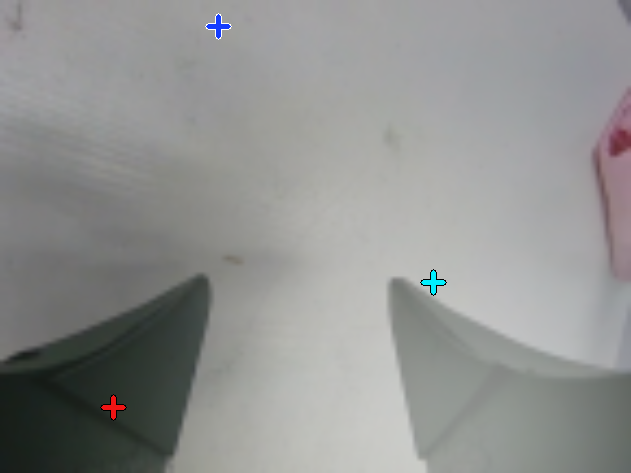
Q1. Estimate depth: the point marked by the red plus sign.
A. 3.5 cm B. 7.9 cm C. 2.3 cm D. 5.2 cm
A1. B

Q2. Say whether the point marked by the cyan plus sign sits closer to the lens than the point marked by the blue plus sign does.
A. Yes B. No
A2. B

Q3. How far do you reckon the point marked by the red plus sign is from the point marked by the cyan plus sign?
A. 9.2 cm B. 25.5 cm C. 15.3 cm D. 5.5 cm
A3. B

